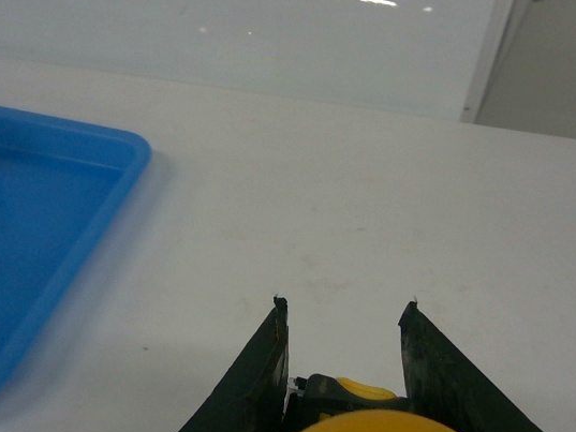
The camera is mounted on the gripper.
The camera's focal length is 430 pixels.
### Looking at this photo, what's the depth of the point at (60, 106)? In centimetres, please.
47 centimetres

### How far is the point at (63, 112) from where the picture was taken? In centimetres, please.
46 centimetres

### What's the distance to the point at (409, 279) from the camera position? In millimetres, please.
352 millimetres

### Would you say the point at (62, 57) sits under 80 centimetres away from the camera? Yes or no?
Yes

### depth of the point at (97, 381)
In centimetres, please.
27 centimetres

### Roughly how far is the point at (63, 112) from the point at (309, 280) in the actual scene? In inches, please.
13 inches

